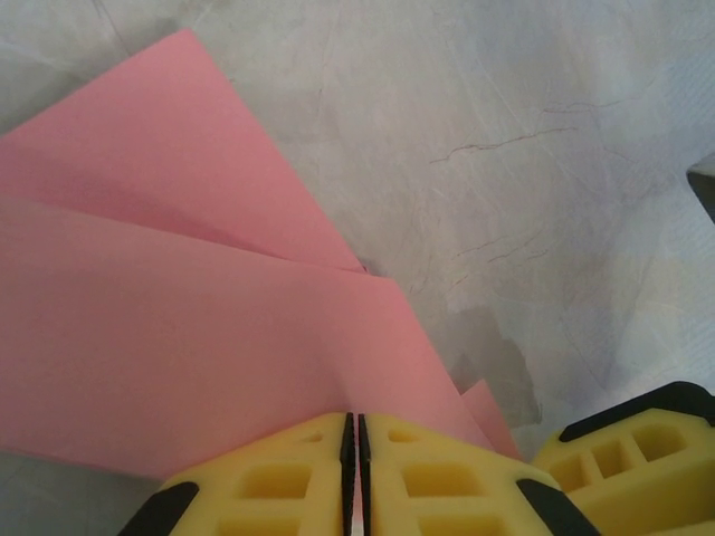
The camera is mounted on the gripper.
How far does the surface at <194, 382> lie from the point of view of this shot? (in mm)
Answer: 74 millimeters.
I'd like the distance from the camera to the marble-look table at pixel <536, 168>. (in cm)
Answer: Its depth is about 13.7 centimeters.
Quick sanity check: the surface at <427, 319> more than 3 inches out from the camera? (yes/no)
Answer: yes
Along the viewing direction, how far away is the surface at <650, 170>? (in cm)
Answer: The camera is 18.5 centimeters from the surface at <650, 170>.
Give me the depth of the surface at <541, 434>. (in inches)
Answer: It's roughly 5.5 inches from the lens.
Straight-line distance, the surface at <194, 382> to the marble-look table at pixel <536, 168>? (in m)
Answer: approx 0.117 meters
